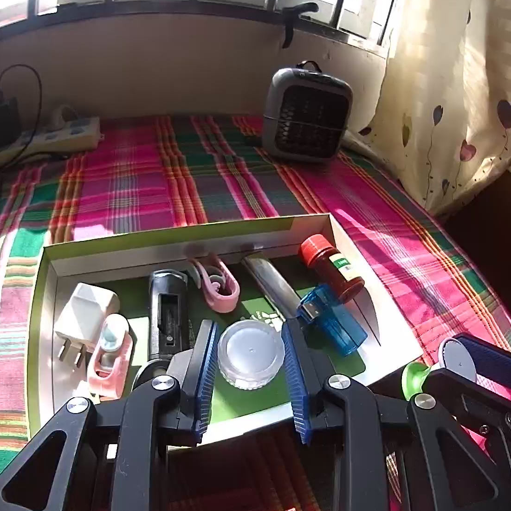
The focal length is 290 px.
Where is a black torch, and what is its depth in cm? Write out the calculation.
Location: (167, 310)
Edges: (149, 328), (188, 334)
Size in pixels = √((188 - 149)² + (334 - 328)²) = 39 px
True size ≈ 2.4 cm
Depth = focal length × true size / size in pixels = 290 × 2.4 / 39 = 17.8 cm
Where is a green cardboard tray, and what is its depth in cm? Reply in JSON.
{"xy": [173, 240], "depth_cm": 20.9}
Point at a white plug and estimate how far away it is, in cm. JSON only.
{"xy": [86, 314], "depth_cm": 15.6}
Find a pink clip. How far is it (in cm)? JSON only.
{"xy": [218, 283], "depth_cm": 19.6}
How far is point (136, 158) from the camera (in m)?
0.332
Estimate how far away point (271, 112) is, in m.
0.344
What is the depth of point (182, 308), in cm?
17.6
